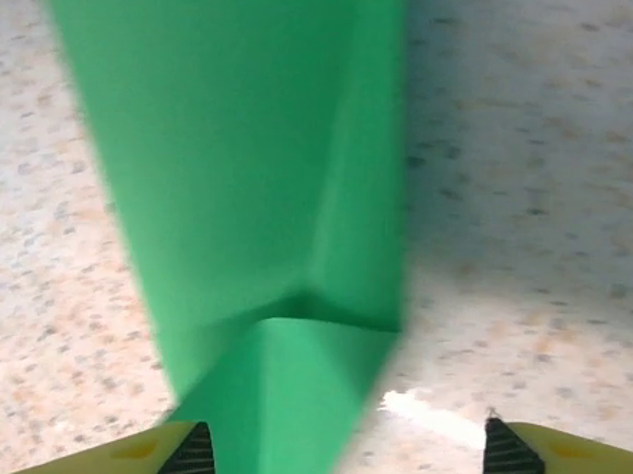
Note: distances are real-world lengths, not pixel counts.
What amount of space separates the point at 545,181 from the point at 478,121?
0.071ft

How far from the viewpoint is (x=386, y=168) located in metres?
0.14

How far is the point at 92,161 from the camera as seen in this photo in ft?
0.60

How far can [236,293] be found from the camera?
154 mm

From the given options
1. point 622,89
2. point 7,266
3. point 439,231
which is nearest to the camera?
point 622,89

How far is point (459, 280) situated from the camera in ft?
0.46

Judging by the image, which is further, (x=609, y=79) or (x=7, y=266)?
(x=7, y=266)

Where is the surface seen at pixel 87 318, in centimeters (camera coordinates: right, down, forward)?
(-7.7, 2.7, 19.2)

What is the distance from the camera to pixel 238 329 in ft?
0.51

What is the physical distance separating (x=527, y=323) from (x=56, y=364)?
0.16 metres

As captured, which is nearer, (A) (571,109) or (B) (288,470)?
(A) (571,109)

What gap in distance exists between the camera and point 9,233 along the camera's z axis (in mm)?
201

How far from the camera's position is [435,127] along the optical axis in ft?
0.45

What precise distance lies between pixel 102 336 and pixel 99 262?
0.03m

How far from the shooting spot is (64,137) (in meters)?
0.18

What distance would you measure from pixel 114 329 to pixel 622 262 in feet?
0.50

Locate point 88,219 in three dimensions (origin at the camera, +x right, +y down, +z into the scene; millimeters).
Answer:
(-74, -6, 186)

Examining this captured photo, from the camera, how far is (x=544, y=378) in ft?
0.45

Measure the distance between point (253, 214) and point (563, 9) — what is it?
0.09m

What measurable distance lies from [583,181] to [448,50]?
45 mm

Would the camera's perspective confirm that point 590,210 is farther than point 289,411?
No

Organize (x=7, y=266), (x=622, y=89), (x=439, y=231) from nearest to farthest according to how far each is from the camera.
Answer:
1. (x=622, y=89)
2. (x=439, y=231)
3. (x=7, y=266)

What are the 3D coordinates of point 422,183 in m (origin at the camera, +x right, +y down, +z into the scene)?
(0.027, -0.014, 0.142)
